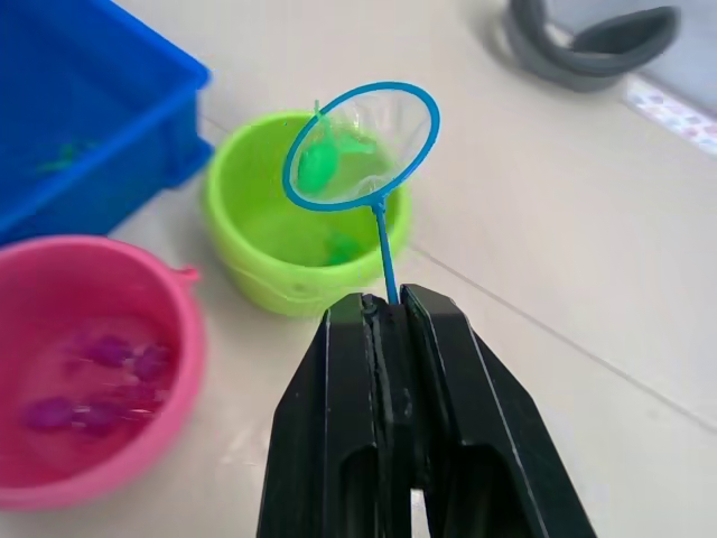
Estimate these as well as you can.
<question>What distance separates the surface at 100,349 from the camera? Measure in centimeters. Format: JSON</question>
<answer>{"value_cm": 22.8}</answer>
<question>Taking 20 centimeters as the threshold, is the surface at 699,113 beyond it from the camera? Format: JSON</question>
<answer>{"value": true}</answer>
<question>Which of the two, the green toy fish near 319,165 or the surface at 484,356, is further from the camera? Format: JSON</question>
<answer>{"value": "green toy fish near 319,165"}</answer>
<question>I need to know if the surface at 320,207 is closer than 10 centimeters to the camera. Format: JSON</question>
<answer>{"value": false}</answer>
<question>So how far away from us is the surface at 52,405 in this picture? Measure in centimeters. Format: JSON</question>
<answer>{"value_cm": 21.2}</answer>
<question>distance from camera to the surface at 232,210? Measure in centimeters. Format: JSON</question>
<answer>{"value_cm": 25.1}</answer>
